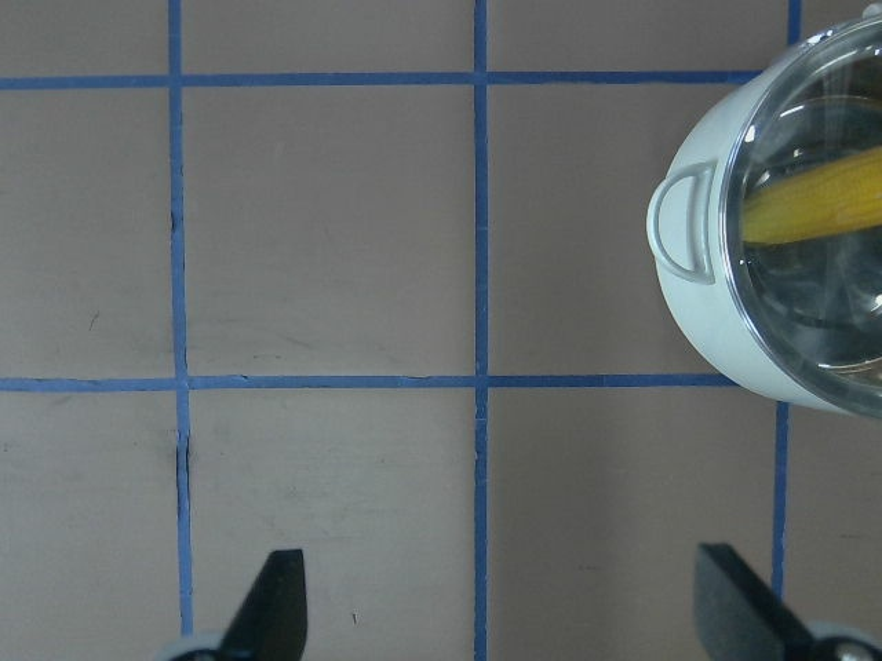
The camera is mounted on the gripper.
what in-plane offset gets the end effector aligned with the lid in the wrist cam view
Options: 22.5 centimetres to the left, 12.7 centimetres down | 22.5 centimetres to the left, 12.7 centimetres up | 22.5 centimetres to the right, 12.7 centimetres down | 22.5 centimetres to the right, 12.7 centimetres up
22.5 centimetres to the right, 12.7 centimetres up
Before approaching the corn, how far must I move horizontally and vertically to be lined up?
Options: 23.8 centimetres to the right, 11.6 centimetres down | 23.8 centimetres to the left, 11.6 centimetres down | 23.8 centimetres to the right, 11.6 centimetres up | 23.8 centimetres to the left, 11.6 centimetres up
23.8 centimetres to the right, 11.6 centimetres up
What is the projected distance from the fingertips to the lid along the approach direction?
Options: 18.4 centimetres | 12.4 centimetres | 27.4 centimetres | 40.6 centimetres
27.4 centimetres
